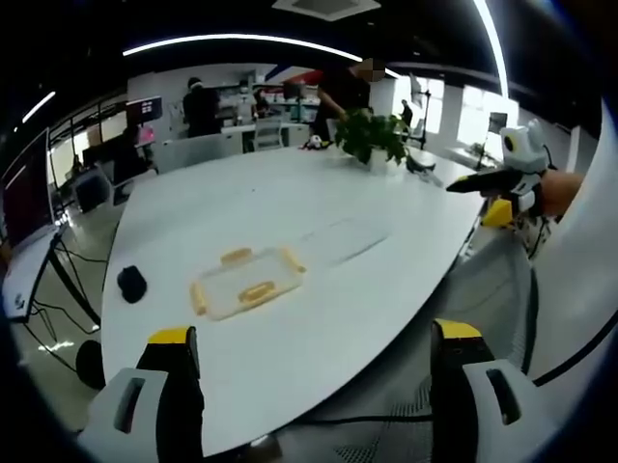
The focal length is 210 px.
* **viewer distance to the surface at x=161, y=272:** 13.0 inches.
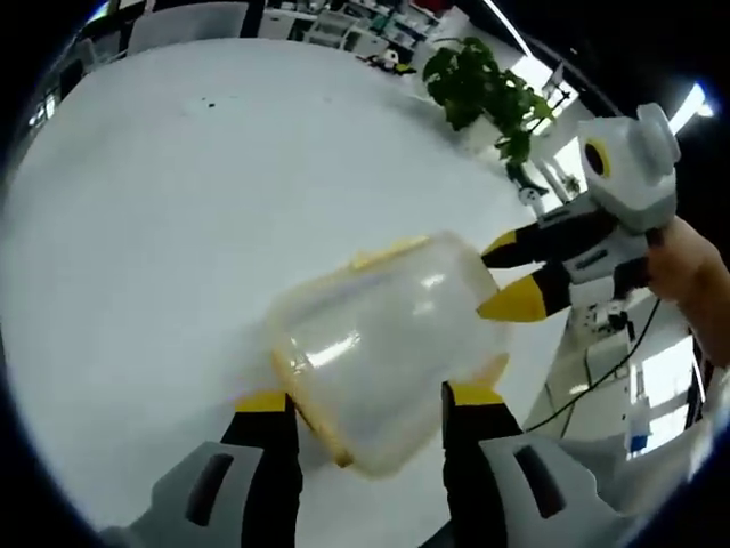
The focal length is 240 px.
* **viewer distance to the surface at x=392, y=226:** 10.7 inches.
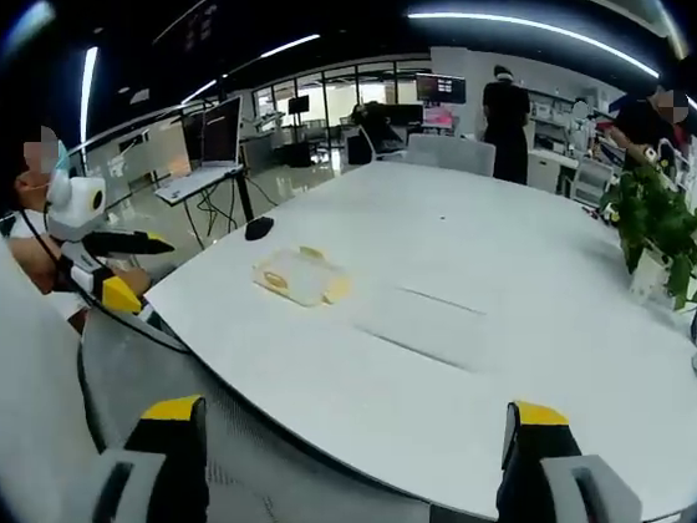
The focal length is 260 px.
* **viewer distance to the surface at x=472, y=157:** 42.5 inches.
